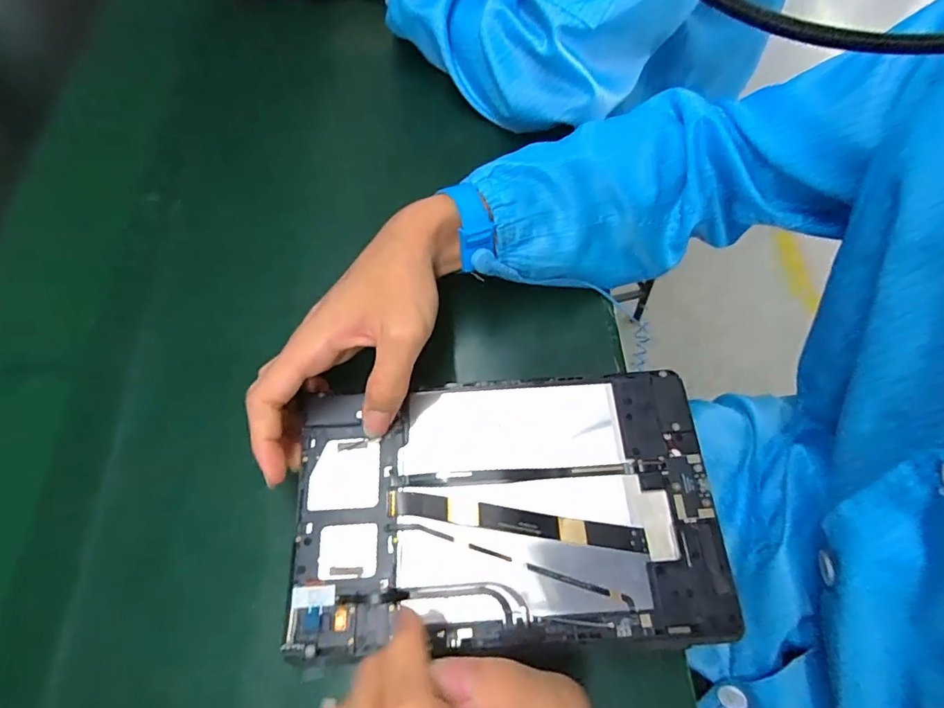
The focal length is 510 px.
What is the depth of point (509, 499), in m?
0.293
